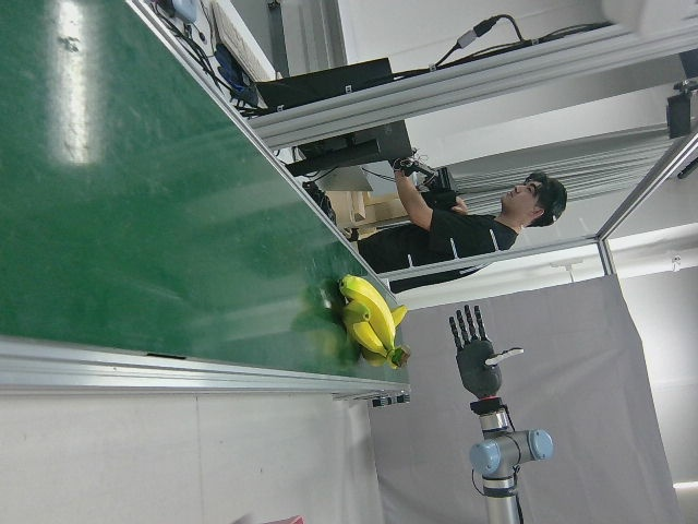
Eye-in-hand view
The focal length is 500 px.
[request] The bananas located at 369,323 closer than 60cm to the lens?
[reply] No.
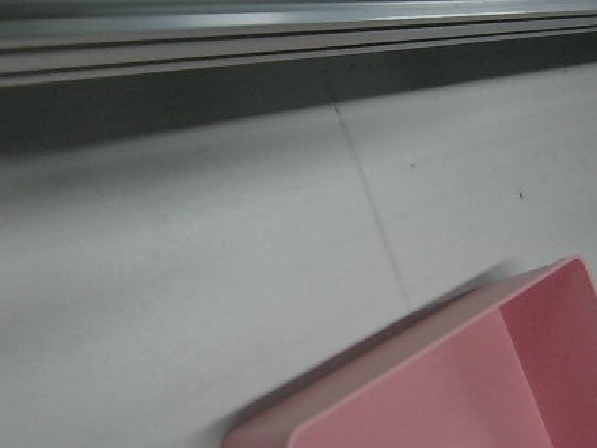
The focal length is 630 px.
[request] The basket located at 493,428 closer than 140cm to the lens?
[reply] Yes.
